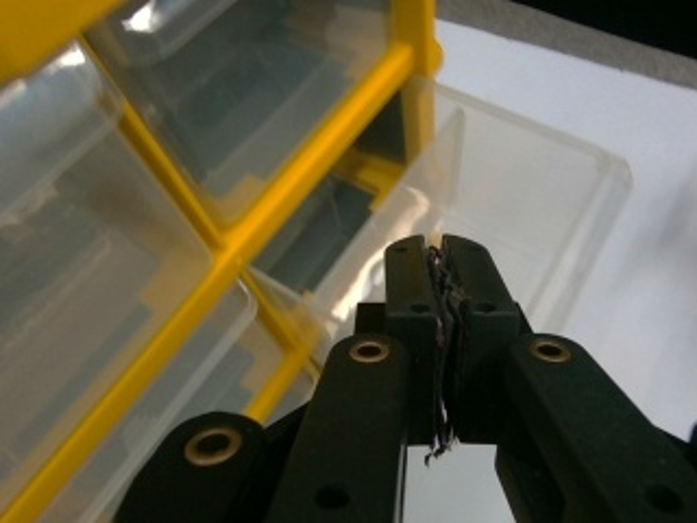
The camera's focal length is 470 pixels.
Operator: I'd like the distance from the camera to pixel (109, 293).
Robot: approx. 13.0 cm
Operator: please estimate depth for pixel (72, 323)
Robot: approx. 12.5 cm
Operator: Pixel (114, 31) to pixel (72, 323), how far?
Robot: approx. 7.2 cm
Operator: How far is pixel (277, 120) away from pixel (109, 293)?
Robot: approx. 7.6 cm
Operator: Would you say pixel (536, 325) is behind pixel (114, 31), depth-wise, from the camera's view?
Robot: yes
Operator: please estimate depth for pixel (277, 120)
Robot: approx. 16.2 cm
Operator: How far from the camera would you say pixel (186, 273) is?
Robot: approx. 14.9 cm
